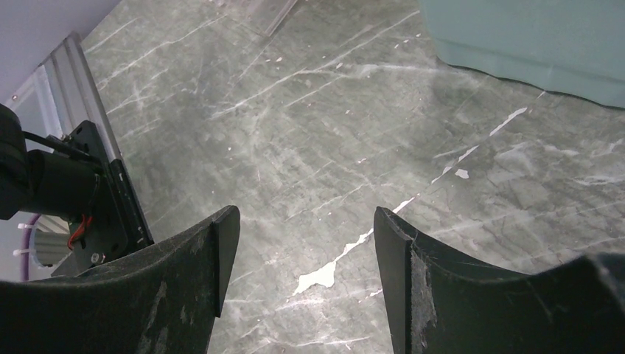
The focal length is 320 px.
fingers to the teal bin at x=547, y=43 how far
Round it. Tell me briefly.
Right now, the teal bin at x=547, y=43 is 16 cm from the gripper tips.

